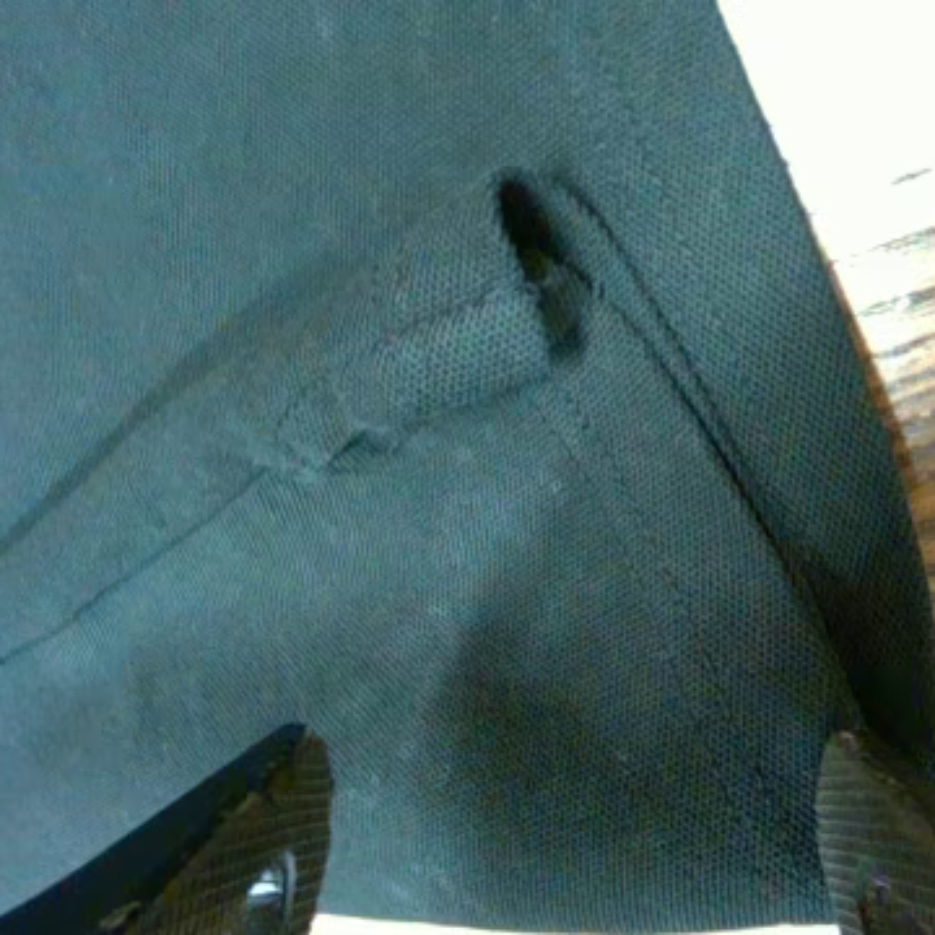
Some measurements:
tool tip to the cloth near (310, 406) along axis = 0.053 meters
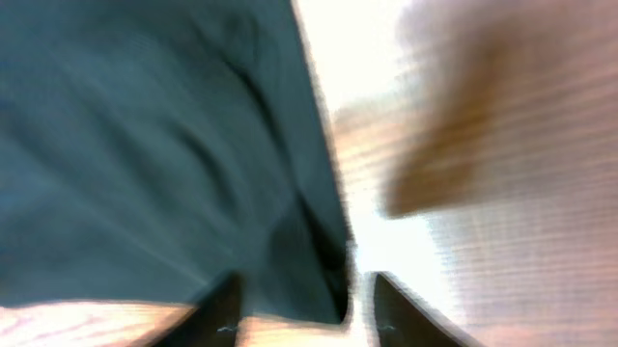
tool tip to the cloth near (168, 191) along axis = 0.047 meters
